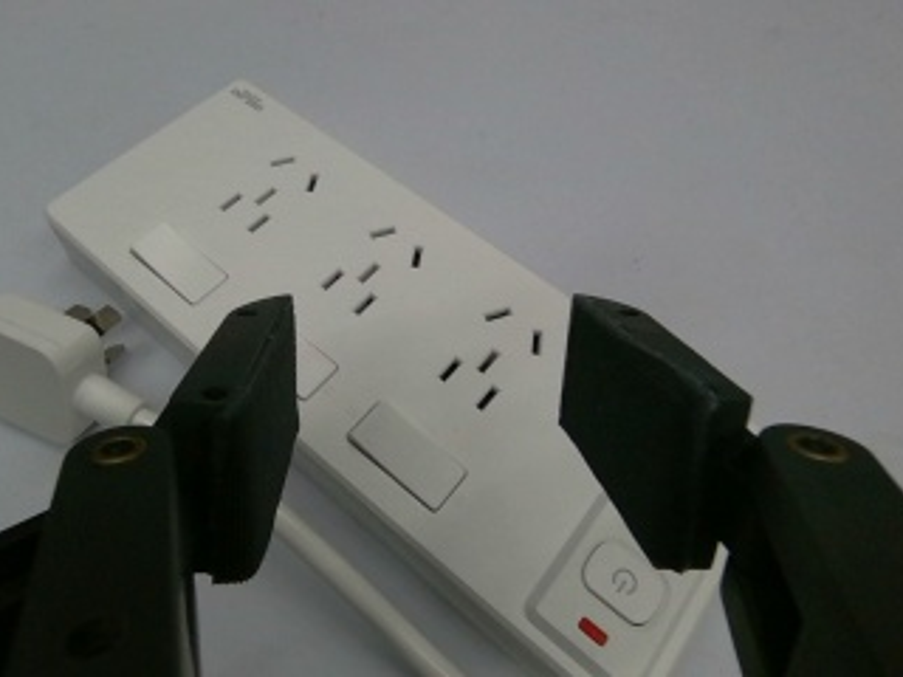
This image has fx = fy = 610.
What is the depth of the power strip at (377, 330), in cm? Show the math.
Real size ≈ 21.1 cm
Endpoints: (158, 133), (695, 616)
Size in pixels = √((695 − 158)² + (616 − 133)²) = 722 px
Distance from the camera = focal length × real size / size in pixels = 610 × 21.1 / 722 = 17.8 cm
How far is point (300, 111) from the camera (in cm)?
24.9
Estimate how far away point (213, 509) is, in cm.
7.5
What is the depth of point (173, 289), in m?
0.178
